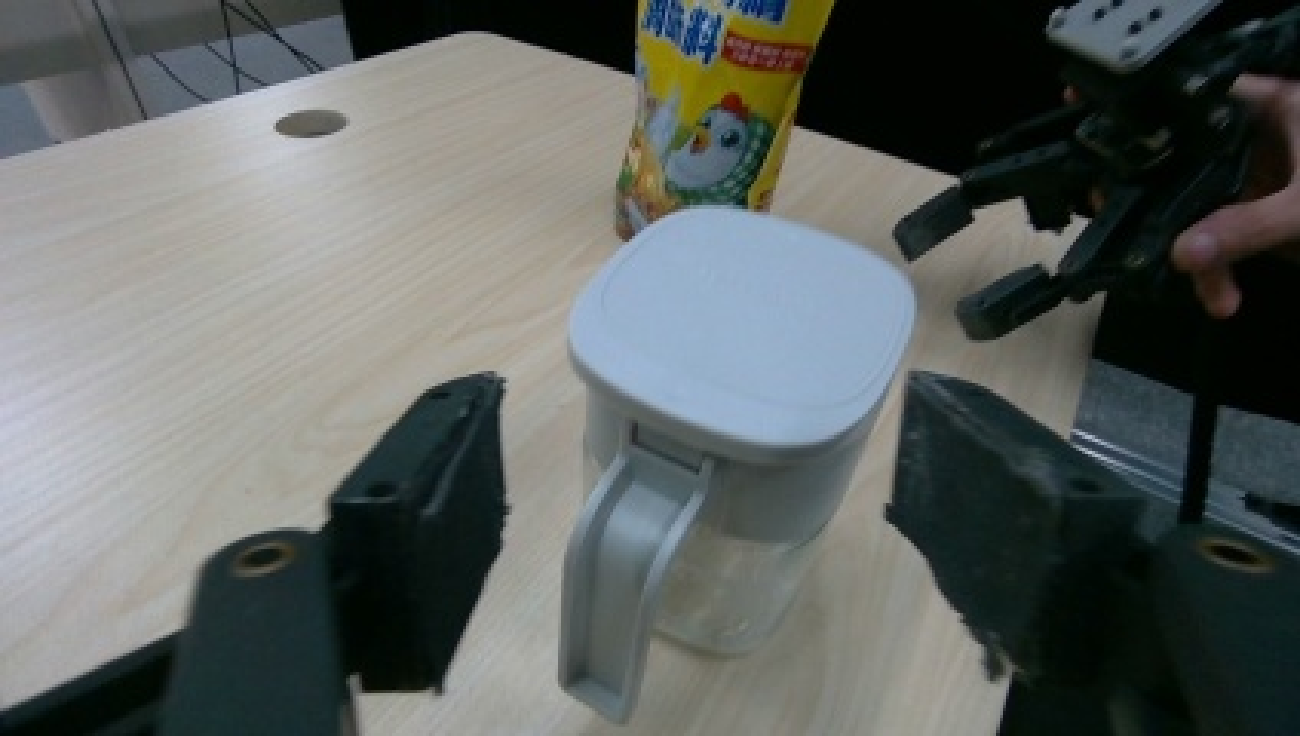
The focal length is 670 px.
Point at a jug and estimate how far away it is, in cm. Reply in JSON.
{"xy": [743, 314], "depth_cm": 15.6}
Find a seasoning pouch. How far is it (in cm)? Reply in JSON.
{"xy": [725, 50], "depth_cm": 29.5}
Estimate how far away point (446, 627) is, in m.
0.077
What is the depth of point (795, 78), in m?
0.297
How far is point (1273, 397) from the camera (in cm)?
111.9
